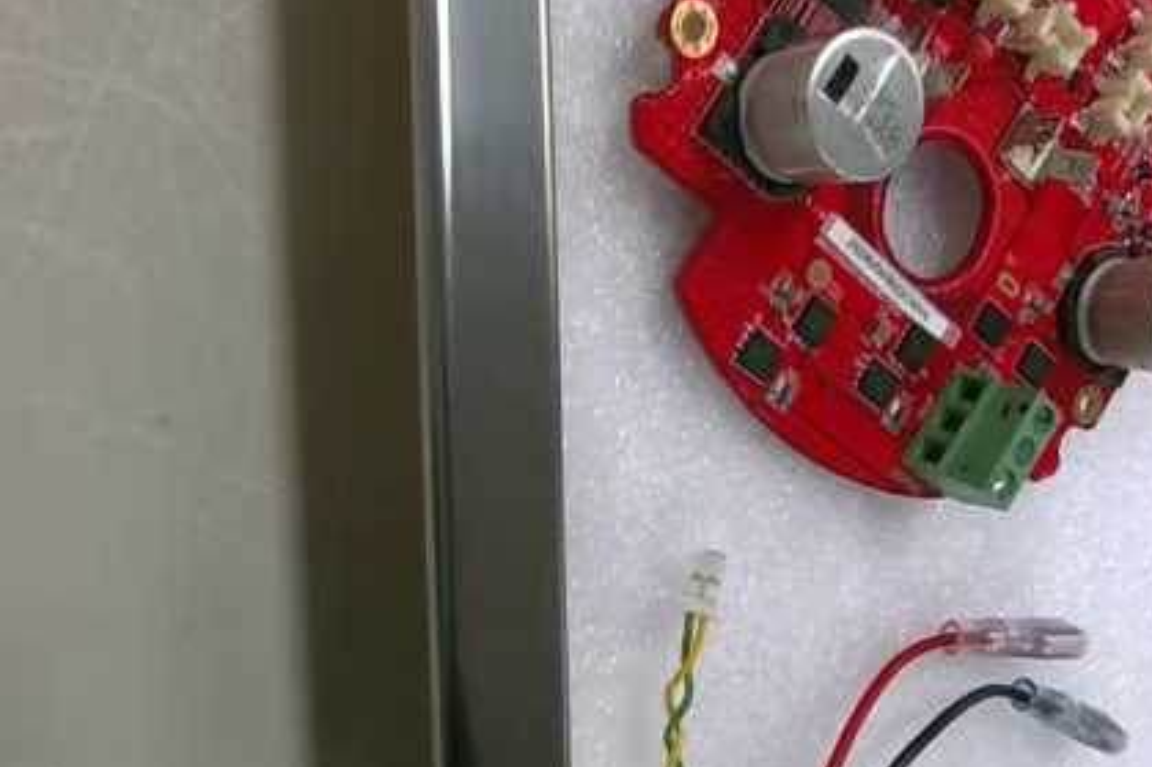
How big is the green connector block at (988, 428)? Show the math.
True size ≈ 1.6 cm
Opposite edges: (952, 496), (1013, 385)
Apparent size = sqrt((1013 - 952)^2 + (496 - 385)^2) = 127 px
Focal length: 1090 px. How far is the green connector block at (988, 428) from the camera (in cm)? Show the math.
Depth = focal length * true size / apparent size = 1090 * 1.6 / 127 = 13.7 cm
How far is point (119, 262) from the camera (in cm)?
10.4
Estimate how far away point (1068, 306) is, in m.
0.15
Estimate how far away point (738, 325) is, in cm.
13.2
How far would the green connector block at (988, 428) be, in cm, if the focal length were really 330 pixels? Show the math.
Depth = focal length * true size / apparent size = 330 * 1.6 / 127 = 4.2 cm
